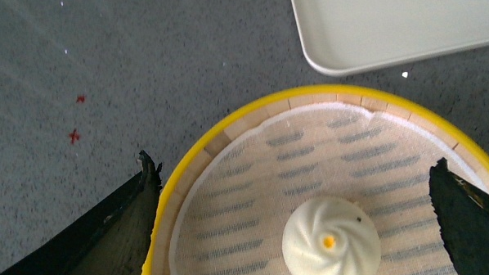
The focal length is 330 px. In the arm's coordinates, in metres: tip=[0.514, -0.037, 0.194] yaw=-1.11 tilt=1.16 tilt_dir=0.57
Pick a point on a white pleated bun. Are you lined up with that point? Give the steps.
White pleated bun: at (332, 246)
Where the gripper would land if lowered vertically: (315, 250)
Offset right in the image: about 0.009 m
Offset up in the image: about 0.001 m
Image right, in the arm's axes = (cos(yaw), sin(yaw)) = (cos(-1.11), sin(-1.11)) = (0.445, -0.896)
Image up, in the arm's axes = (-sin(yaw), cos(yaw)) = (0.896, 0.445)
Move = offset right * image right + offset up * image up = 0.009 * (0.445, -0.896) + 0.001 * (0.896, 0.445) = (0.005, -0.008) m
Goal = tip + move = (0.514, -0.037) + (0.005, -0.008) = (0.519, -0.045) m
Distance to move = sqrt(0.005^2 + (-0.008)^2) = 0.009 m
Lined up (within 0.02 m)? 0.009 < 0.02, so yes
